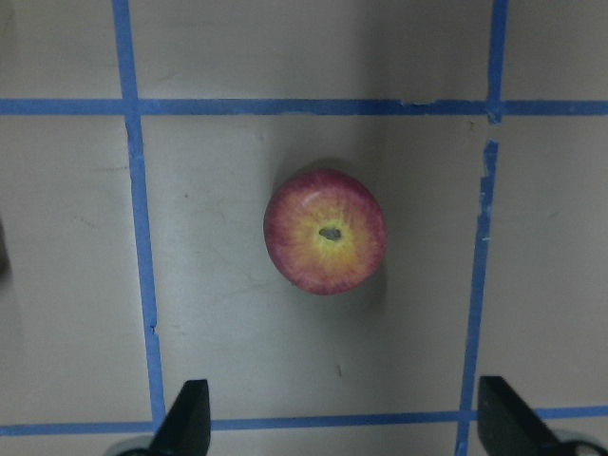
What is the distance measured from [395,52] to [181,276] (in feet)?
0.689

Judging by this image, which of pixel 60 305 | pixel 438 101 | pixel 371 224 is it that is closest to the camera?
pixel 371 224

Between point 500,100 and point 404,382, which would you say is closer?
point 500,100

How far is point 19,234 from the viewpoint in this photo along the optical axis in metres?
0.300

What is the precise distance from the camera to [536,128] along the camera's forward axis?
11.84 inches

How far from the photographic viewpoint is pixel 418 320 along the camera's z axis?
333mm

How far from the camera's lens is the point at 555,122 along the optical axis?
0.985 ft

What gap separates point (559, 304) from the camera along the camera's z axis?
1.102 ft

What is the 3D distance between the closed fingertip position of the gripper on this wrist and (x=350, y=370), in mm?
189

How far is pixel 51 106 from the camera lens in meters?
0.281

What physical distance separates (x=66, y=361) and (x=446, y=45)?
34.7 cm

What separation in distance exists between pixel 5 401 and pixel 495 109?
41.4 centimetres

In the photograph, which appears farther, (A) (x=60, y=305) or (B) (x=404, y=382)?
(B) (x=404, y=382)

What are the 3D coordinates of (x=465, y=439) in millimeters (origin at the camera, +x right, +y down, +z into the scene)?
(131, 172, 361)

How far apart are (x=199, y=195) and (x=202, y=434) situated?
189 mm

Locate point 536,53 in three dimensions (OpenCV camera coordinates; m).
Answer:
(0.151, -0.116, 0.288)

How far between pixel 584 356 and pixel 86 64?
41.9 centimetres

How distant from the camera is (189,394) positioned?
0.440 feet

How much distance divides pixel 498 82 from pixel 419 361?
21.0 centimetres

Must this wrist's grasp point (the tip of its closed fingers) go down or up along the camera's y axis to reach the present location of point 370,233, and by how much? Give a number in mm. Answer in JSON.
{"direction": "up", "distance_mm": 56}

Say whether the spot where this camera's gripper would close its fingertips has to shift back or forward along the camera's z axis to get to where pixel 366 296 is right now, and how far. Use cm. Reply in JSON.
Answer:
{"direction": "forward", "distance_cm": 16.6}

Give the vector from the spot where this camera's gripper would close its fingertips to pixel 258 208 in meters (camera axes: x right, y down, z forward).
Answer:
(-0.045, -0.072, 0.145)

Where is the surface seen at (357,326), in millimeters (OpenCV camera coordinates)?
(38, 73, 332)

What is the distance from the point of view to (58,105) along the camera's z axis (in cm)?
28.1

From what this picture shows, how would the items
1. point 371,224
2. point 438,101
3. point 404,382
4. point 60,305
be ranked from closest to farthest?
point 371,224 < point 438,101 < point 60,305 < point 404,382

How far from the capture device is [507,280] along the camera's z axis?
0.328 m

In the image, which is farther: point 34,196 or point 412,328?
point 412,328
